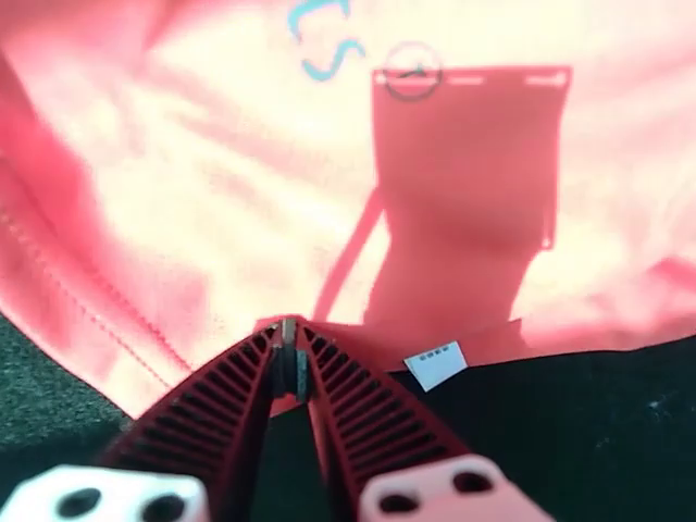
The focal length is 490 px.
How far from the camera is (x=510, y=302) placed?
0.430ft

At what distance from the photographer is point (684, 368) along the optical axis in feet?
0.483

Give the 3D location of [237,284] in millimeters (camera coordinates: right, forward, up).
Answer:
(-25, 126, -8)

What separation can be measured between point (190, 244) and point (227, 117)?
3.2 cm

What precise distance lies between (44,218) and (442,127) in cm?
9.6

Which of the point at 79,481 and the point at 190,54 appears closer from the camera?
the point at 79,481

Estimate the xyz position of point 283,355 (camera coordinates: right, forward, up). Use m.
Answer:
(-0.013, 0.117, -0.024)

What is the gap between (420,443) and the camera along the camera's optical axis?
0.086 m

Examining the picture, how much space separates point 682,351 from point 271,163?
128 millimetres

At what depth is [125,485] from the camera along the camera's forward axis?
0.235ft

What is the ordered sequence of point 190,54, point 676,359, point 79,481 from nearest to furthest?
1. point 79,481
2. point 190,54
3. point 676,359

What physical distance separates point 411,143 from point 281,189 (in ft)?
0.107

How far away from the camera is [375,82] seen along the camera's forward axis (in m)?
0.110

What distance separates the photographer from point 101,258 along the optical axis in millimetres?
121

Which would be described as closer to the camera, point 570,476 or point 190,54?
point 190,54

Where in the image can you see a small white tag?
(435, 364)

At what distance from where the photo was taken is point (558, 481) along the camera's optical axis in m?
0.172

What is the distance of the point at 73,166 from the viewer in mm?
114
